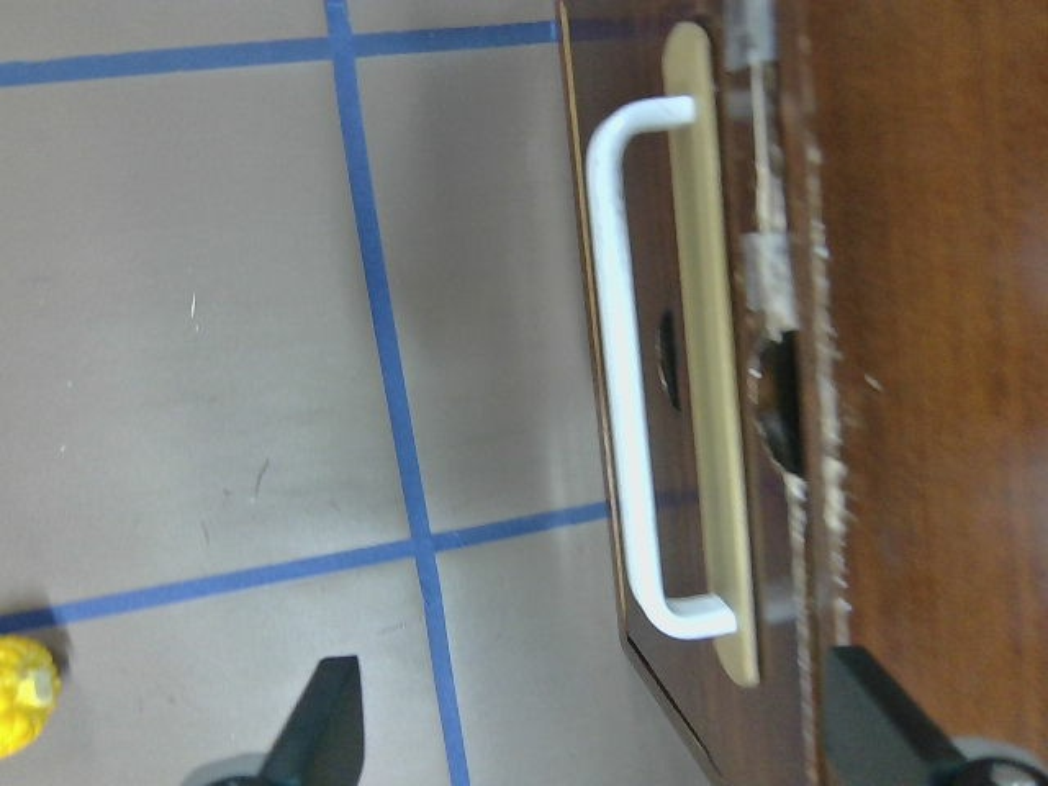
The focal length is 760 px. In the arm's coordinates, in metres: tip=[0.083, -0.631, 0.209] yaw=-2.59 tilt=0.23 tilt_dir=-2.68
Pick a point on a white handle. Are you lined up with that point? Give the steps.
White handle: pixel (700, 614)
Where the gripper would land: (451, 452)
Error right in the picture: about 0.059 m
Error up in the picture: about -0.024 m
Picture right, in the arm's axes = (cos(yaw), sin(yaw)) = (cos(-2.59), sin(-2.59)) = (-0.852, -0.524)
Picture up, in the arm's axes = (-sin(yaw), cos(yaw)) = (0.524, -0.852)
Move = error right * picture right + error up * picture up = 0.059 * (-0.852, -0.524) + (-0.024) * (0.524, -0.852) = (-0.063, -0.010) m
New position = tip + move = (0.083, -0.631) + (-0.063, -0.010) = (0.020, -0.641) m
Length of the move = sqrt((-0.063)^2 + (-0.010)^2) = 0.064 m
Lined up (within 0.02 m)? 0.064 >= 0.02, so no
